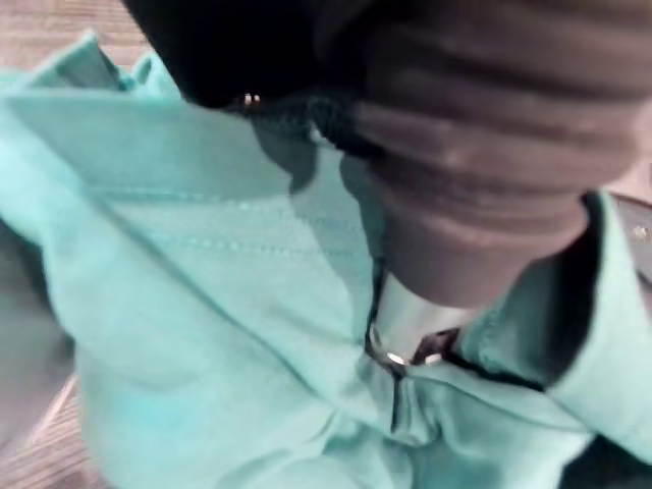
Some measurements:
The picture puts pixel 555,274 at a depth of 7.7cm.
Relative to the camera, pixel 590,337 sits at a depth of 7.1cm.
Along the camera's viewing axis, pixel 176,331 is 7.3cm out.
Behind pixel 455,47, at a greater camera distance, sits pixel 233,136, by 2.8cm.
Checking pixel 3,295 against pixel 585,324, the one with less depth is pixel 585,324.
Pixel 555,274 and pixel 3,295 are 17.2cm apart.
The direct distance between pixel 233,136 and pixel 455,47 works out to 5.0cm.
